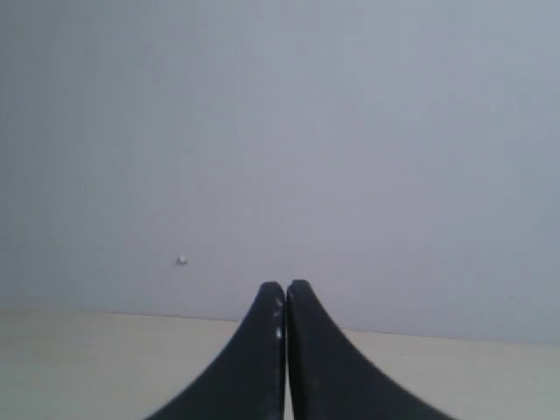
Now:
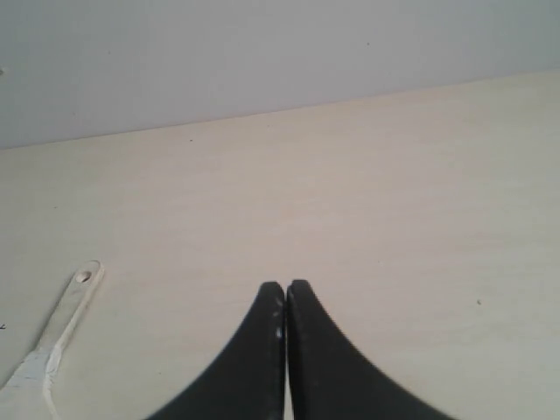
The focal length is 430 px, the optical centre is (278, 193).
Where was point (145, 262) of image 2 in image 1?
out of view
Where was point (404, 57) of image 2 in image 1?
[556, 312]
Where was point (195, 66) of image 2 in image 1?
[347, 284]
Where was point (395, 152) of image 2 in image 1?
out of view
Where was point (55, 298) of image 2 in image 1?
out of view
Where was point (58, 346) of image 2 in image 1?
out of view
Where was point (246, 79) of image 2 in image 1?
[392, 302]
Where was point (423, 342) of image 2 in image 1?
out of view
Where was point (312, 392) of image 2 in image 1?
on the gripper
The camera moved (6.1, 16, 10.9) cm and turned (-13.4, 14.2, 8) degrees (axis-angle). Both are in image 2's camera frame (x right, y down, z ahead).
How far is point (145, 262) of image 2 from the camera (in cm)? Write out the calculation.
Match in image 1: out of view, so can't triangulate
Depth by eye ≈ 42.1 cm
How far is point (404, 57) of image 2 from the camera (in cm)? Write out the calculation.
Match in image 1: (556, 312)
Lens distortion: small
Corrected for the turn = (556, 312) rotated by (13.4, -14.2, -8) degrees = (424, 174)
Parallax in y = 174 - 57 = 117 px
Pixels from centre = 174 - 193 = -19 px
Depth = (focal length × move down - pixels from centre × move ahead) / parallax = (430 × 16 - (-19) × 10.9) / 117 = (6880 - (-207.1)) / 117 = 7087.1 / 117 = 60.6 cm
